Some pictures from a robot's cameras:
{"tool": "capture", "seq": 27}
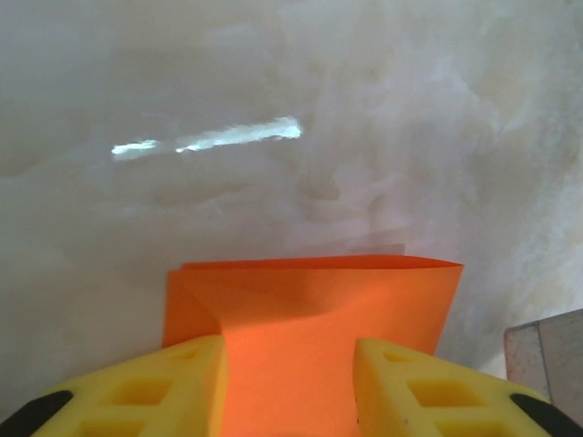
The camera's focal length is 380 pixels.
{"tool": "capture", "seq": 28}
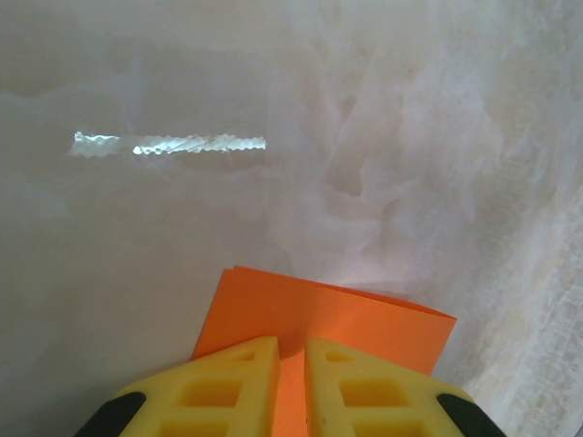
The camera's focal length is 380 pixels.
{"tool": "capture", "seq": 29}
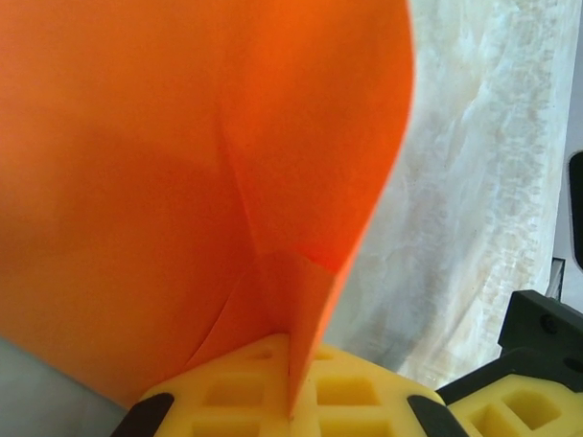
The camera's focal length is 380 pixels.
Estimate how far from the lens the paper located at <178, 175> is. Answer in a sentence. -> The depth is 6.7 cm.
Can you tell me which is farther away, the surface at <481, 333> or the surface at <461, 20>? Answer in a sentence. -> That would be the surface at <481, 333>.
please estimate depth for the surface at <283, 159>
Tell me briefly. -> About 8.1 cm from the camera.
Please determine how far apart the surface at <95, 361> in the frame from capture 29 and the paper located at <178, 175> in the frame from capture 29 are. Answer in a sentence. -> They're about 3.4 cm apart.
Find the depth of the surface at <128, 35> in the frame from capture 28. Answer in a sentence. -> The depth is 5.6 cm.
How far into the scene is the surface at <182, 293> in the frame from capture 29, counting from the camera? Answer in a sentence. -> The depth is 7.1 cm.
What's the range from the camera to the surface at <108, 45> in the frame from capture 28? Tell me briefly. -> Approximately 5.5 cm.
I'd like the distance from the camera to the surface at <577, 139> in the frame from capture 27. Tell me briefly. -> Close to 18.3 cm.
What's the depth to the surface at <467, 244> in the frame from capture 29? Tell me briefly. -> Around 20.2 cm.
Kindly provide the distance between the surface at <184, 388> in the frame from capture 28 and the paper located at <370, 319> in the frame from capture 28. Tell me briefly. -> About 6.5 cm apart.
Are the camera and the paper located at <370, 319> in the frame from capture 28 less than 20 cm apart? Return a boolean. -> True
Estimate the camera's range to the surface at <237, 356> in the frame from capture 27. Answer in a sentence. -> It's 9.8 cm away.
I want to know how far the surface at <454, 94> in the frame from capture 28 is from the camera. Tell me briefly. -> 11.4 cm from the camera.
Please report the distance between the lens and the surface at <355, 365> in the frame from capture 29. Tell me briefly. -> Around 7.4 cm.
